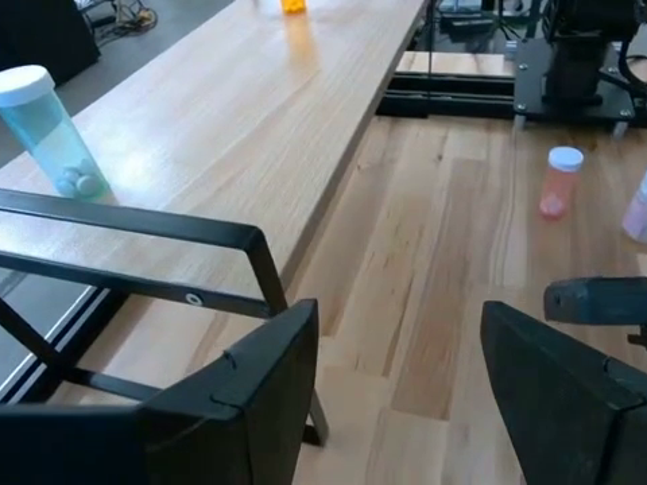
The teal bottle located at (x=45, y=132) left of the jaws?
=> yes
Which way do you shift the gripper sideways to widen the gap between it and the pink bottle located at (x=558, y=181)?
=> left
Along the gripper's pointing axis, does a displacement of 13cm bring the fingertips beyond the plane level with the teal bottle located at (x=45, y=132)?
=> yes
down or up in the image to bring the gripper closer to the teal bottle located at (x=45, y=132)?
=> up
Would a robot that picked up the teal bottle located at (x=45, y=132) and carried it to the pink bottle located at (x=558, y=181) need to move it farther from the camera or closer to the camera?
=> farther
